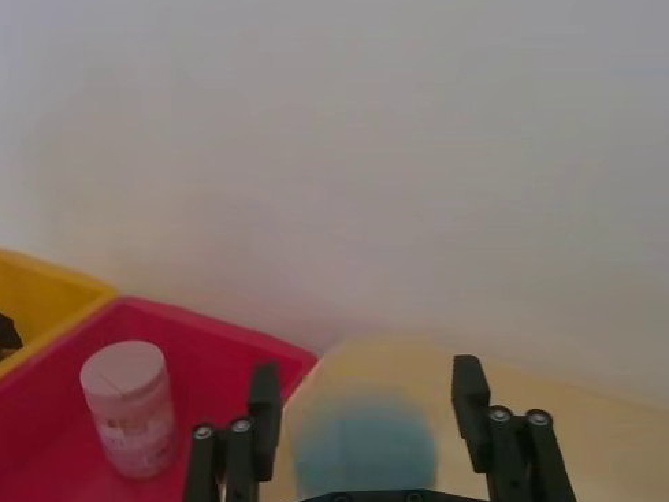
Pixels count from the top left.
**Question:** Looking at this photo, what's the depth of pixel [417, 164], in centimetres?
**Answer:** Pixel [417, 164] sits about 35.4 cm away.

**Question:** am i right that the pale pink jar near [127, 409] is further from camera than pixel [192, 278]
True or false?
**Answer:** false

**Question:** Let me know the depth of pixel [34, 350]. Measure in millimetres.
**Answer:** I'd say 359 mm.

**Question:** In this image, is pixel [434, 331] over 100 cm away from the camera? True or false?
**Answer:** false

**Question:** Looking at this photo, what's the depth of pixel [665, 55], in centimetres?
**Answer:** It's roughly 26.4 cm from the lens.

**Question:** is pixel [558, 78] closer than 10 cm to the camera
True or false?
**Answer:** false

